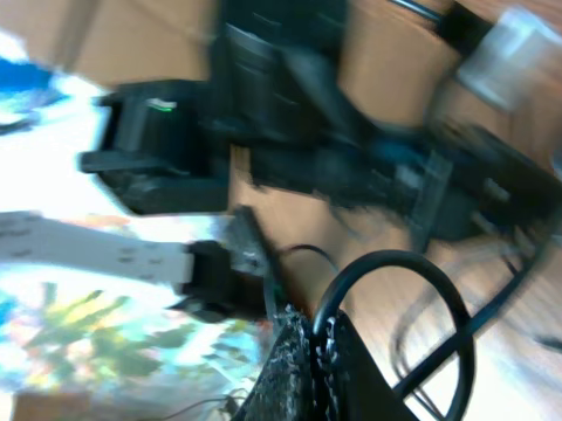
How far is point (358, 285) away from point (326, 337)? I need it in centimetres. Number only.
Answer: 40.4
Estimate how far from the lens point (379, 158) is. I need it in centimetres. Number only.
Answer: 21.2
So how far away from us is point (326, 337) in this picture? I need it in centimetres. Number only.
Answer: 8.2
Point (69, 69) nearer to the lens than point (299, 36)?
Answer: no
